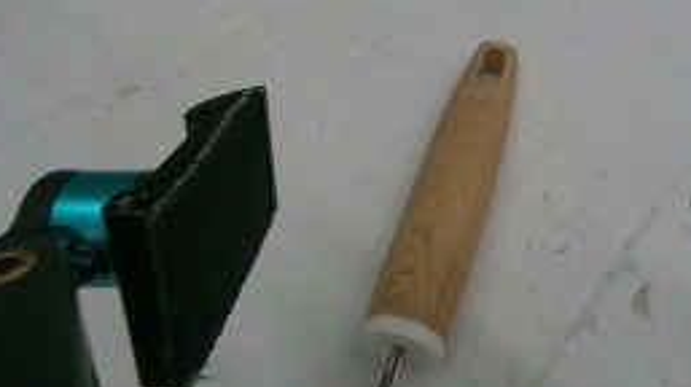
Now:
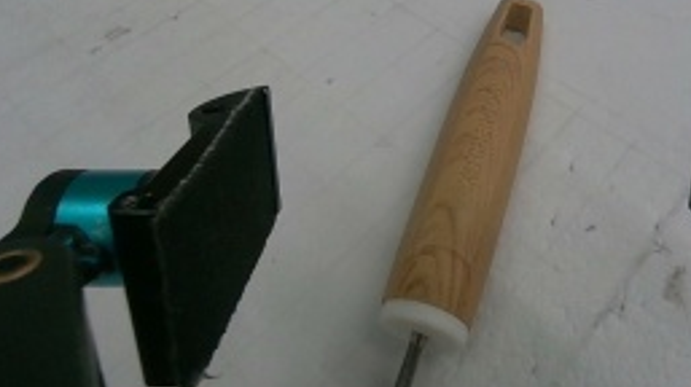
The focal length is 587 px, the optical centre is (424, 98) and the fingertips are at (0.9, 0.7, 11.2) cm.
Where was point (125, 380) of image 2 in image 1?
[120, 383]
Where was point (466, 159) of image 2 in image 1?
[442, 188]
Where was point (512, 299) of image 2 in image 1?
[489, 317]
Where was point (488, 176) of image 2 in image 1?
[462, 202]
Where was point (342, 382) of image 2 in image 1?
out of view
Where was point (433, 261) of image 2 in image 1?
[411, 279]
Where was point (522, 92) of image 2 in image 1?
[496, 127]
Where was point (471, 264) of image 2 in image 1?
[446, 282]
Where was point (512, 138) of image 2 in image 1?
[486, 168]
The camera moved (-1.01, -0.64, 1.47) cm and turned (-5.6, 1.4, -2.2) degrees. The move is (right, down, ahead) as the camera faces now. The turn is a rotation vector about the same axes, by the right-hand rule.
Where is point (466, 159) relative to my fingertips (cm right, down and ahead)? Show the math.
Match in image 1: (442, 188)
Lens distortion: small
Corrected for the turn = (442, 188) rotated by (5.6, -1.4, 2.2) degrees = (425, 130)
Parallax in x = 425 − 466 = -41 px
Pixels from centre = 425 − 424 = 1 px
Depth = (focal length × move right − pixels from centre × move ahead) ÷ parallax = (587 × (-1.01) − 1 × 1.47) ÷ (-41) = (-592.87 − 1.47) ÷ (-41) = -594.34 ÷ (-41) = 14.5 cm
Right of the camera = (x − centre x) × depth ÷ focal length = (466 − 424) × 14.5 ÷ 587 = 1.0 cm
Down from the camera = (y − centre y) × depth ÷ focal length = (159 − 98) × 14.5 ÷ 587 = 1.5 cm
From the fingertips = (right, down, depth) − fingertips = (1.0, 1.5, 14.5) − (0.9, 0.7, 11.2) = (0.1, 0.8, 3.3) cm
Between the fingers? no
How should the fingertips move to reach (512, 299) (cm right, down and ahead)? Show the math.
Match in image 1: (489, 317)
Lens distortion: small
Corrected for the turn = (489, 317) rotated by (5.6, -1.4, 2.2) degrees = (466, 255)
Parallax in x = 466 − 512 = -46 px
Pixels from centre = 466 − 424 = 42 px
Depth = (focal length × move right − pixels from centre × move ahead) ÷ parallax = (587 × (-1.01) − 42 × 1.47) ÷ (-46) = (-592.87 − 61.74) ÷ (-46) = -654.61 ÷ (-46) = 14.2 cm
Right of the camera = (x − centre x) × depth ÷ focal length = (512 − 424) × 14.2 ÷ 587 = 2.1 cm
Down from the camera = (y − centre y) × depth ÷ focal length = (299 − 98) × 14.2 ÷ 587 = 4.9 cm
From the fingertips = (right, down, depth) − fingertips = (2.1, 4.9, 14.2) − (0.9, 0.7, 11.2) = (1.2, 4.2, 3.0) cm
Between the fingers? no
